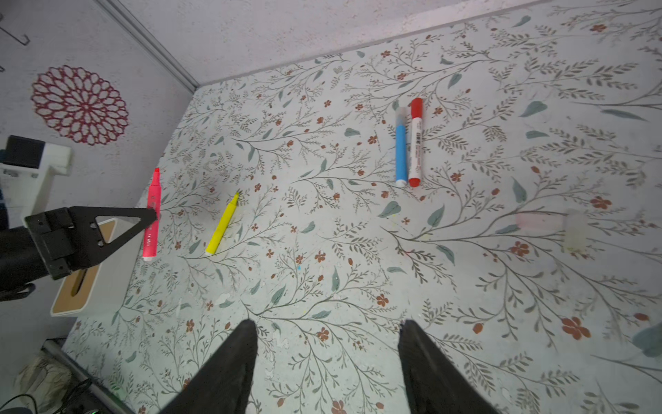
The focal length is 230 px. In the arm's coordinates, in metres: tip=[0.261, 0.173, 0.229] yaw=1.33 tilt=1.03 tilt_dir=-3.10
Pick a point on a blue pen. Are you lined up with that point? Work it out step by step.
Blue pen: at (401, 114)
Where the gripper would land if it went straight down: (404, 334)
Gap right in the image ≈ 0.045 m
Gap up in the image ≈ 0.298 m
Image right, in the arm's axes = (cos(yaw), sin(yaw)) = (cos(1.33), sin(1.33)) = (0.238, 0.971)
Image up, in the arm's axes = (-sin(yaw), cos(yaw)) = (-0.971, 0.238)
Move = gap right × image right + gap up × image up = 0.045 × (0.238, 0.971) + 0.298 × (-0.971, 0.238) = (-0.279, 0.115) m
New position = tip + move = (0.261, 0.173) + (-0.279, 0.115) = (-0.018, 0.288) m
Length of the move = √((-0.279)² + 0.115²) = 0.302 m
Lined up (within 0.02 m)? 0.302 ≥ 0.02, so no
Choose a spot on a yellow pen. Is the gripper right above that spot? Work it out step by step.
Yellow pen: at (219, 232)
Where the gripper would land if it went straight down: (404, 334)
Gap right in the image ≈ -0.310 m
Gap up in the image ≈ 0.163 m
Image right, in the arm's axes = (cos(yaw), sin(yaw)) = (cos(1.33), sin(1.33)) = (0.238, 0.971)
Image up, in the arm's axes = (-sin(yaw), cos(yaw)) = (-0.971, 0.238)
Move = gap right × image right + gap up × image up = -0.310 × (0.238, 0.971) + 0.163 × (-0.971, 0.238) = (-0.232, -0.262) m
New position = tip + move = (0.261, 0.173) + (-0.232, -0.262) = (0.029, -0.089) m
Length of the move = √((-0.232)² + (-0.262)²) = 0.350 m
Lined up (within 0.02 m)? 0.350 ≥ 0.02, so no
